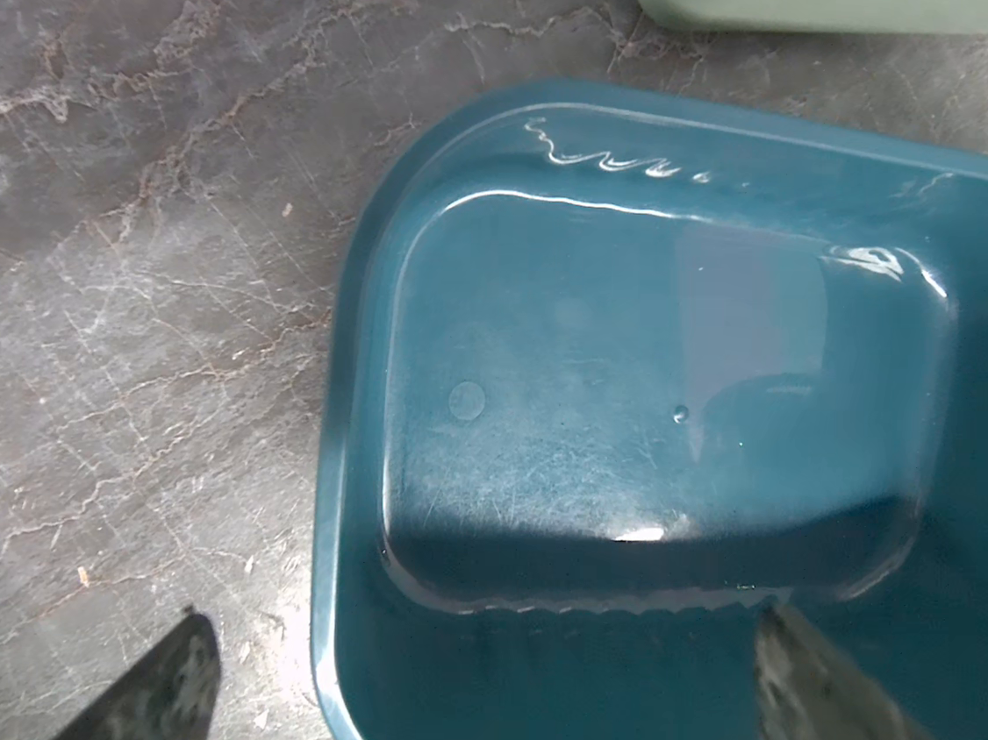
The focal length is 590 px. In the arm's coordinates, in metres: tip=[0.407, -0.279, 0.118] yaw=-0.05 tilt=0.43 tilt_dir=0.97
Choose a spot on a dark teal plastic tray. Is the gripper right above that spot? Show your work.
Dark teal plastic tray: pixel (731, 360)
Where the gripper would land: (407, 468)
Gap right in the picture ≈ 0.117 m
Gap up in the picture ≈ 0.029 m
Picture right, in the arm's axes = (cos(yaw), sin(yaw)) = (cos(-0.05), sin(-0.05)) = (0.999, -0.050)
Picture up, in the arm's axes = (-sin(yaw), cos(yaw)) = (0.050, 0.999)
Move = gap right * picture right + gap up * picture up = 0.117 * (0.999, -0.050) + 0.029 * (0.050, 0.999) = (0.118, 0.023) m
Target = tip + move = (0.407, -0.279) + (0.118, 0.023) = (0.525, -0.256) m
Distance to move = sqrt(0.118^2 + 0.023^2) = 0.120 m
Lined up (within 0.02 m)? 0.120 >= 0.02, so no
